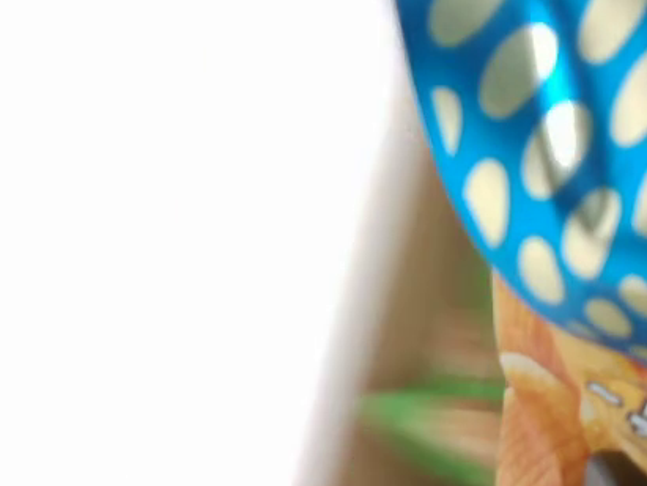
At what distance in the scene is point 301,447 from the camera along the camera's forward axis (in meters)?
0.46

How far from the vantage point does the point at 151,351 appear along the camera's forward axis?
42.5 cm

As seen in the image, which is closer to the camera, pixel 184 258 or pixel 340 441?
pixel 184 258

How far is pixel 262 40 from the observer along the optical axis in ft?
1.37

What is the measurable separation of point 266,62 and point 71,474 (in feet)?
0.67

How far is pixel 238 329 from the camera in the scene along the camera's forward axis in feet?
1.44

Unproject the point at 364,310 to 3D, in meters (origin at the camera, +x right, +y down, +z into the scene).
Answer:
(0.020, 0.033, 0.460)

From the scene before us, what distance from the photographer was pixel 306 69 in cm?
42.4

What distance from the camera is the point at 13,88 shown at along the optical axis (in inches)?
15.43

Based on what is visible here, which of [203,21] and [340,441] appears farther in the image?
[340,441]

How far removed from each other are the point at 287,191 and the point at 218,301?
0.06 m

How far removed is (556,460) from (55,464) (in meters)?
0.36

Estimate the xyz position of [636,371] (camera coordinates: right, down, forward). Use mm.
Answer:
(33, 14, 99)

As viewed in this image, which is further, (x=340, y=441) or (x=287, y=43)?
(x=340, y=441)

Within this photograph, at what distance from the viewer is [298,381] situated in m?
0.45

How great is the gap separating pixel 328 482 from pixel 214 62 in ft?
0.69

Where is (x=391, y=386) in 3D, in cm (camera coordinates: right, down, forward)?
(3.4, 7.3, 48.0)

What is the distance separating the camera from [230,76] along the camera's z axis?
415 mm

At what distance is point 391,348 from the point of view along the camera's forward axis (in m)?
0.47

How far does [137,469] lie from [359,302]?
129 millimetres

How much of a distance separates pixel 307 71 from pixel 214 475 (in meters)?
0.19
